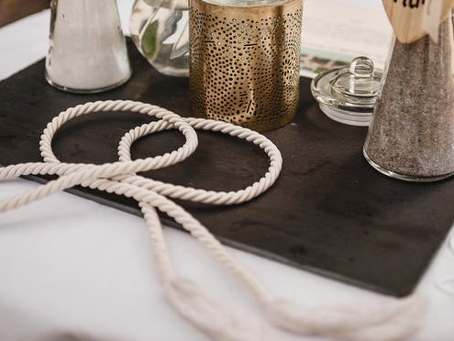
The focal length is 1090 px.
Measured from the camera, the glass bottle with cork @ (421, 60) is sixty-five centimetres away.
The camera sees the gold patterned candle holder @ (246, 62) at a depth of seventy-one centimetres.
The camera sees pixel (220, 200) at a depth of sixty-four centimetres.
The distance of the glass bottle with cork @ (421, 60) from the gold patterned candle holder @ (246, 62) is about twelve centimetres.
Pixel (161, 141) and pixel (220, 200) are nine centimetres apart.
